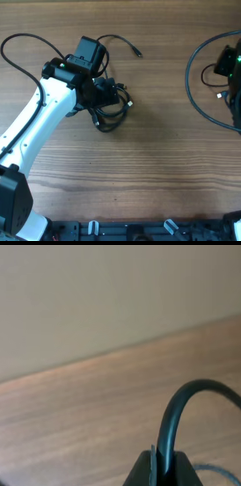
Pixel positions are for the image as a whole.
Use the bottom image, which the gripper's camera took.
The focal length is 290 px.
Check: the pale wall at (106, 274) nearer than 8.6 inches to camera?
No.
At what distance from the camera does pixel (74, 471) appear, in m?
Approximately 0.414 metres.
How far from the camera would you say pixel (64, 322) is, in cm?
Approximately 49.5 centimetres.
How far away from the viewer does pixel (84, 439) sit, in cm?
Approximately 44.3 centimetres.
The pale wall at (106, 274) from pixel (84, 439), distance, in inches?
Approximately 9.9 inches.
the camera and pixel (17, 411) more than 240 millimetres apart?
Yes.
